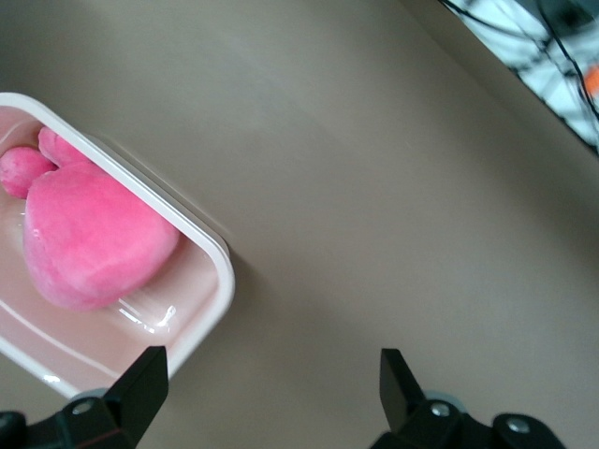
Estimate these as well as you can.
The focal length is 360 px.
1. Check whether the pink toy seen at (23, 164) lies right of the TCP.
no
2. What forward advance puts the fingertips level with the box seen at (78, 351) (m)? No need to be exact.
~0.26 m
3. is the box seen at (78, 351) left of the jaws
yes
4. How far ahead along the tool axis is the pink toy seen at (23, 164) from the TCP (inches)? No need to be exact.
~11 in
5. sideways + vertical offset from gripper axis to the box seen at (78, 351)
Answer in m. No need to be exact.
left: 0.25 m / down: 0.12 m
